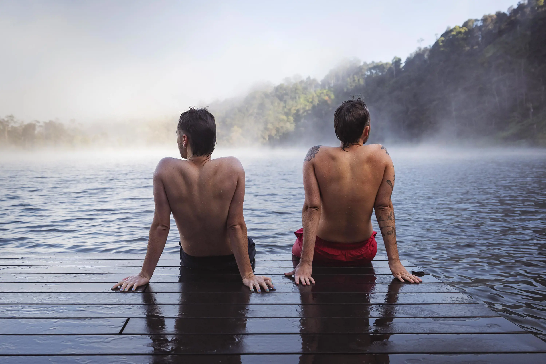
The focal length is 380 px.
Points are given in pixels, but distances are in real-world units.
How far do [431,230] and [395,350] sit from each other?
6610 mm

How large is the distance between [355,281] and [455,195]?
1116cm

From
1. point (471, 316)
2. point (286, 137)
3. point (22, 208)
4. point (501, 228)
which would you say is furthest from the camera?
point (286, 137)

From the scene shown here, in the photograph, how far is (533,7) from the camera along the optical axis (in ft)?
181

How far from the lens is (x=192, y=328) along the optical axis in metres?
1.77

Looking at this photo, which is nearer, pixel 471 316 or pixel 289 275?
pixel 471 316

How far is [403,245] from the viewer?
6605mm

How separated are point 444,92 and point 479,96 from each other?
6.53 m

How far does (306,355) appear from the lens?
5.12ft

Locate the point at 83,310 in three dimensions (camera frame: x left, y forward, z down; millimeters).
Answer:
(985, 2000, 667)

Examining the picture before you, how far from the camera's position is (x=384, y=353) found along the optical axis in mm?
1578

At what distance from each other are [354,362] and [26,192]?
1625cm

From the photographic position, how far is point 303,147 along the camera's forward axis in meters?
74.7

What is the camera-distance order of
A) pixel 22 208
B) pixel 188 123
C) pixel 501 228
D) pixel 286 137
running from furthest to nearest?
pixel 286 137, pixel 22 208, pixel 501 228, pixel 188 123

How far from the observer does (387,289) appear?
235 cm

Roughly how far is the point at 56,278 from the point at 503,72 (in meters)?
62.0

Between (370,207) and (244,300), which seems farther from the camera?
(370,207)

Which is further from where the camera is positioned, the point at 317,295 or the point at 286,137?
the point at 286,137

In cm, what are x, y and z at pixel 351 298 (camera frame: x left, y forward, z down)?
(-44, 218, 66)

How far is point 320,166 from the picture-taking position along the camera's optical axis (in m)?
2.61

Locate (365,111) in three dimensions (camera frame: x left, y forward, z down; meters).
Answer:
(-0.61, 2.52, -0.46)

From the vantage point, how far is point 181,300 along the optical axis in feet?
6.95

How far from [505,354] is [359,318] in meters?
0.62
